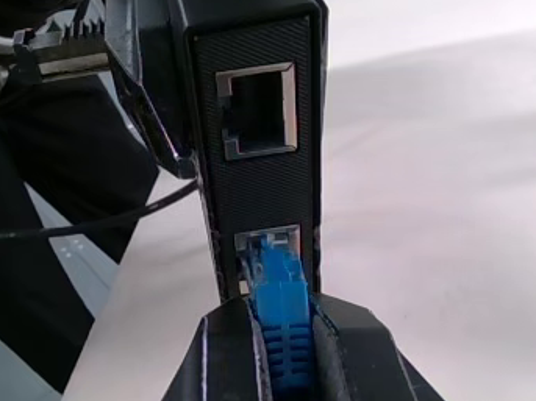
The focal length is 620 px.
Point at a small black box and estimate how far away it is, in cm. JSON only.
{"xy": [249, 120], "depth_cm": 9.9}
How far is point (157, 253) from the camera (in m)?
0.326
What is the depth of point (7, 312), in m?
0.783
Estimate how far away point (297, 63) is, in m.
0.093
